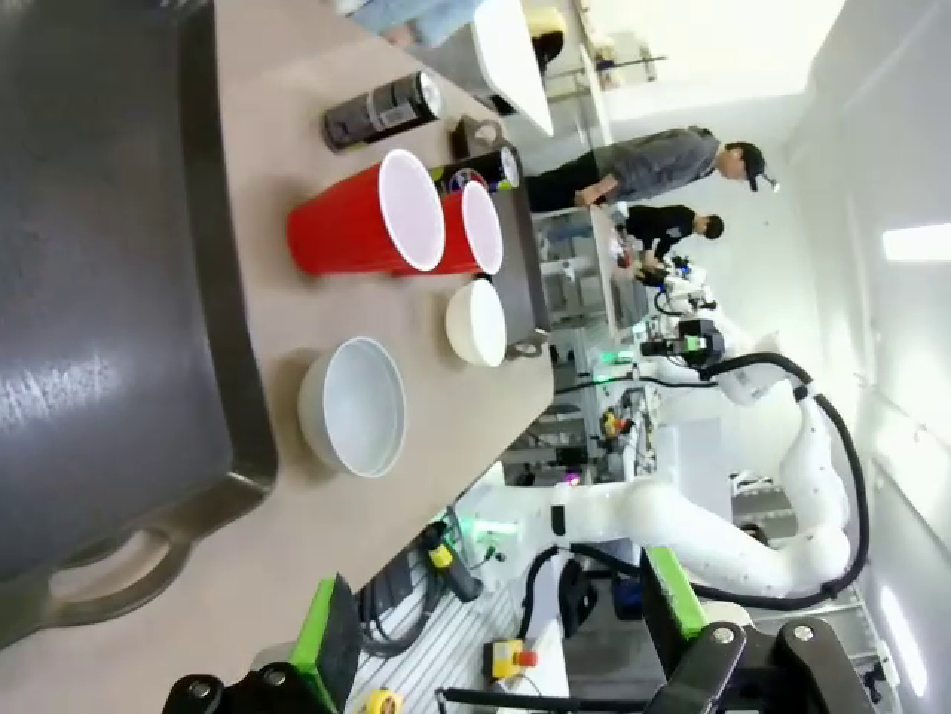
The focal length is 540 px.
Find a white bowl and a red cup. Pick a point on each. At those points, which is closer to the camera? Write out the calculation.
White bowl: pixel (473, 316), depth ≈ 70.4 cm
Red cup: pixel (378, 222), depth ≈ 38.0 cm
Comparison: 38.0 < 70.4
Answer: red cup
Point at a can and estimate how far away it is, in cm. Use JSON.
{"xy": [407, 103], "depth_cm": 43.4}
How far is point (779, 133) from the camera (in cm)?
350.4
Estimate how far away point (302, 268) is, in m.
0.446
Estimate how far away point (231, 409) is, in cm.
35.6
